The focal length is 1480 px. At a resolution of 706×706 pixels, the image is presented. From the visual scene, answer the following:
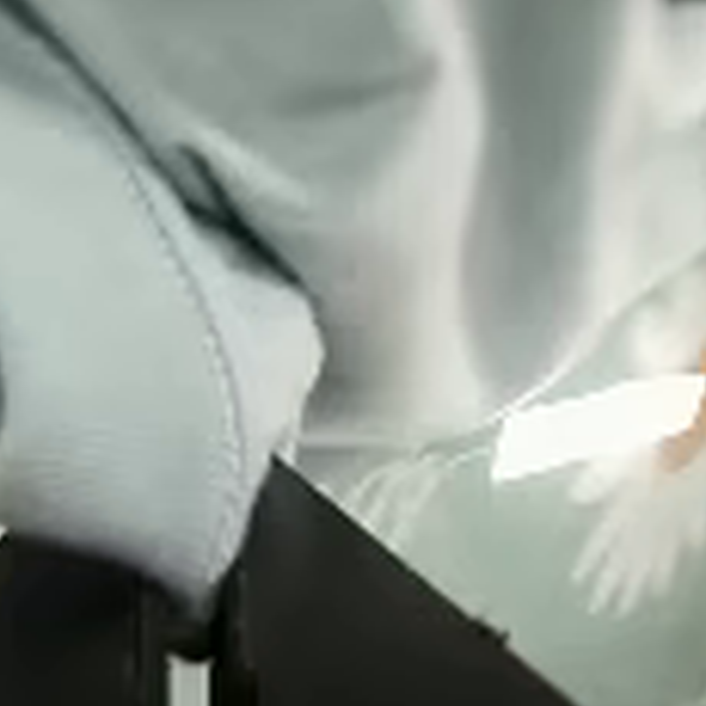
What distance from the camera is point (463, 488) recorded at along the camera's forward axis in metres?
0.326

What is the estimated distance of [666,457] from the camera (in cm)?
40.7

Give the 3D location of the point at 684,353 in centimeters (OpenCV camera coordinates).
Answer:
(8.5, 0.0, 39.2)

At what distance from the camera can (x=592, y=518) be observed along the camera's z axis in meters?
0.384

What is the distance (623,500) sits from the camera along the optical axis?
394mm

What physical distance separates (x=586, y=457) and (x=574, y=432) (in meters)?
0.012

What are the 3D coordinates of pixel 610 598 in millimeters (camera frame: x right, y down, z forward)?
(69, 66, 411)

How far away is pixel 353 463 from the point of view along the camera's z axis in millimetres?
287

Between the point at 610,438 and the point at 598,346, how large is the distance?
3.4cm

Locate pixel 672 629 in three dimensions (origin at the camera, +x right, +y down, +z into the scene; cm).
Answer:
(9.4, 8.2, 45.6)

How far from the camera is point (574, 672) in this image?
40.9 centimetres

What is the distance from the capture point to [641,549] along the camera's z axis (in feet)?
1.361

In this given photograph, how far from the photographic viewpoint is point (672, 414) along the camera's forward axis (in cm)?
39.9

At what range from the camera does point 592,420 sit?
0.364 m
